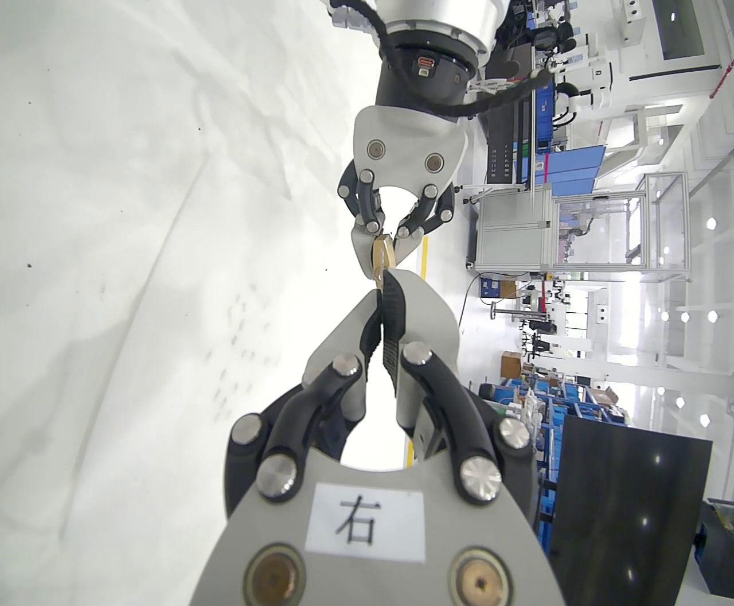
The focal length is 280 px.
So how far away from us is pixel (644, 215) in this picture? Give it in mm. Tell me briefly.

Pixel (644, 215) sits 2301 mm from the camera.

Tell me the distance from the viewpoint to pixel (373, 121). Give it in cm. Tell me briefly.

Measured from the camera, pixel (373, 121) is 18 cm away.

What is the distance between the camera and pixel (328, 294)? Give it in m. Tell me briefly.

Seen from the camera, pixel (328, 294) lies at a depth of 0.33 m.

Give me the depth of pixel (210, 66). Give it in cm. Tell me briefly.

Pixel (210, 66) has a depth from the camera of 21 cm.

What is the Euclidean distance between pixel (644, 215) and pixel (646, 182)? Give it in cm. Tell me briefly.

The straight-line distance between pixel (644, 215) and pixel (646, 182) is 29 cm.

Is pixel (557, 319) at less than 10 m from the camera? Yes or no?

Yes.

